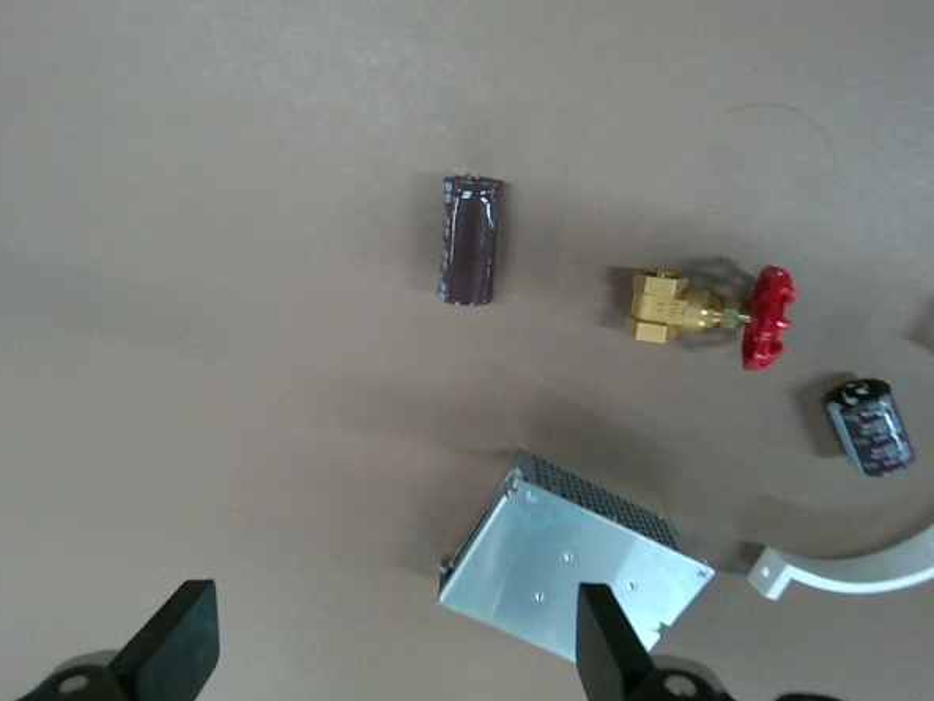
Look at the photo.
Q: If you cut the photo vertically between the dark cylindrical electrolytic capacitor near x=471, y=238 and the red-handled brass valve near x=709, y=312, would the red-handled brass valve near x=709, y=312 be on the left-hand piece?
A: no
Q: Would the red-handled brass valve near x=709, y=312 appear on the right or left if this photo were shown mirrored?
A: left
